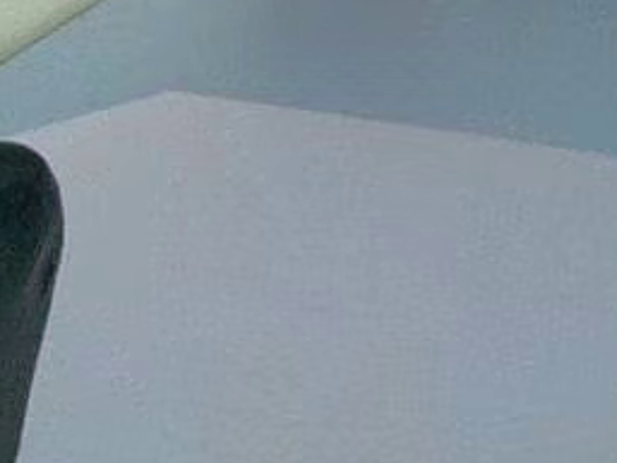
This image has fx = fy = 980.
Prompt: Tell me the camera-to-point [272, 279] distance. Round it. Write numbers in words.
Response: Eleven inches.

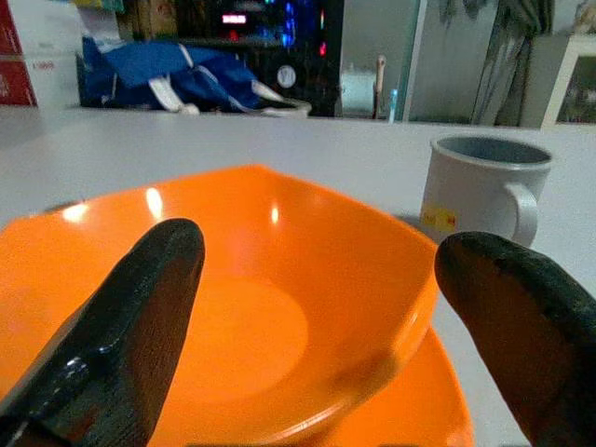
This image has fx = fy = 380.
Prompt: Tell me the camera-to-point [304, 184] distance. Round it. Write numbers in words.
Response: Nine inches.

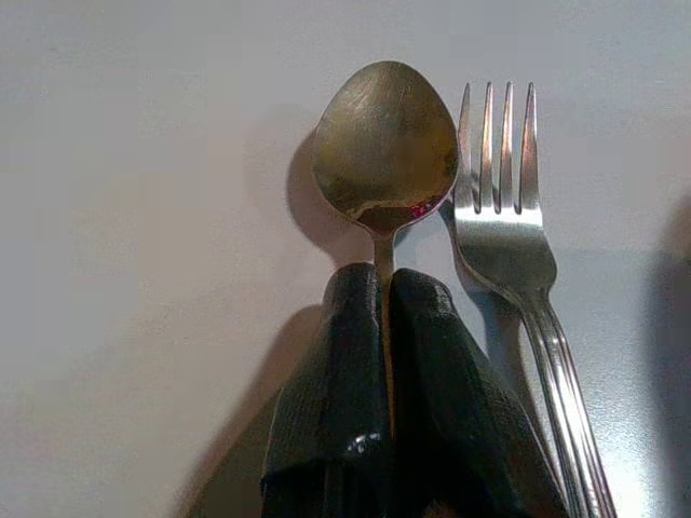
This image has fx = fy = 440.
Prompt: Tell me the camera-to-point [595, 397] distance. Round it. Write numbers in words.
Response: Four inches.

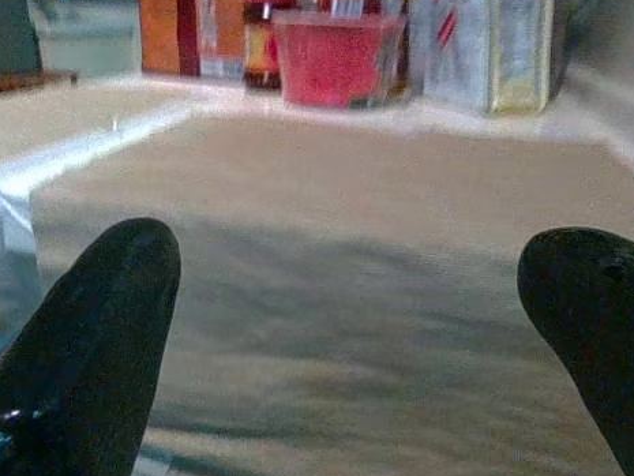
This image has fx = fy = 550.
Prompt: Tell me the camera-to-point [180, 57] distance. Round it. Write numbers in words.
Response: Twenty-seven inches.

